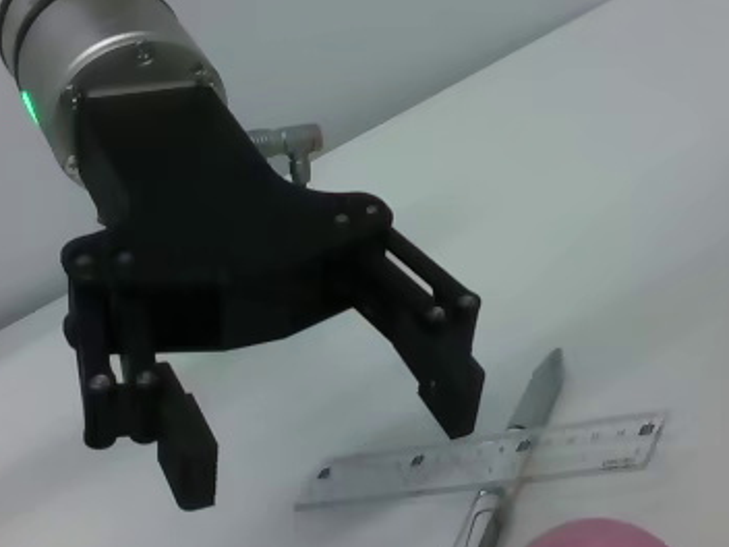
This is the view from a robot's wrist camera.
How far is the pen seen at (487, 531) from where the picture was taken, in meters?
Around 0.428 meters
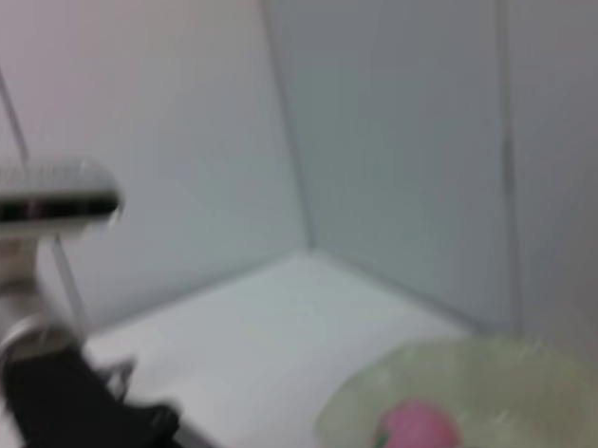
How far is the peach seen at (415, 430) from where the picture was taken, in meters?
Around 0.498 meters
